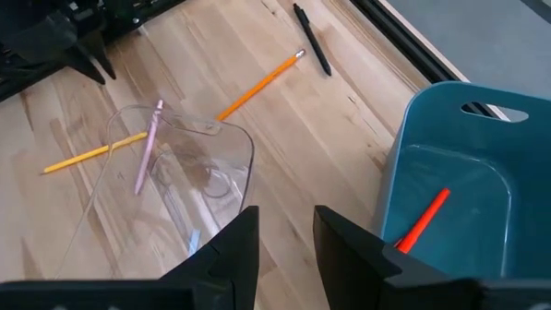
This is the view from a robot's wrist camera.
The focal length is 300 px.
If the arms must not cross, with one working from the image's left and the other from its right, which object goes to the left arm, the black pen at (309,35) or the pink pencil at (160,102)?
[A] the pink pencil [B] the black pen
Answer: [A] the pink pencil
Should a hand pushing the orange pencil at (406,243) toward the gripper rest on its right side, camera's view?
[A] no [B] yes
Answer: [B] yes
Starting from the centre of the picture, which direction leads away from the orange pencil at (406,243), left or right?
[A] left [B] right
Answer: [A] left
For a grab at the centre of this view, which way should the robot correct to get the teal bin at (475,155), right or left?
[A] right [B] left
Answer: [A] right
